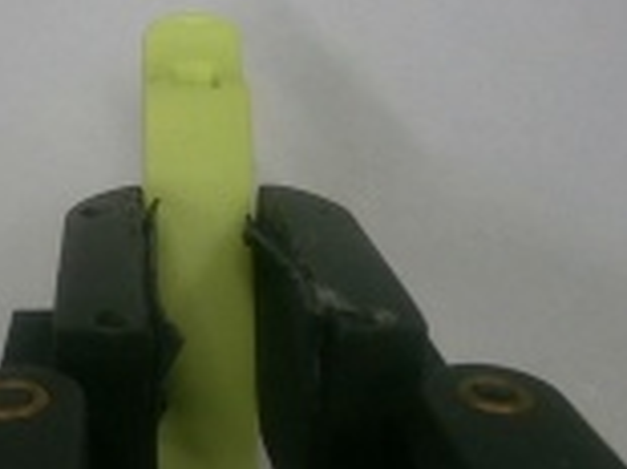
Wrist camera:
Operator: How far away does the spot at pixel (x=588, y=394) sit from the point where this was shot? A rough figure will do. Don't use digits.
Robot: twelve centimetres
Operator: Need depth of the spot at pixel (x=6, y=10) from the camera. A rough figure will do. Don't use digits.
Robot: fifteen centimetres
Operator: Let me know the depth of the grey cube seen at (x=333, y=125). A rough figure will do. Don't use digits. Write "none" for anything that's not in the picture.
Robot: none
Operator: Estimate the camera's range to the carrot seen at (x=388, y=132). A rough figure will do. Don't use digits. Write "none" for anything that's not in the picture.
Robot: none
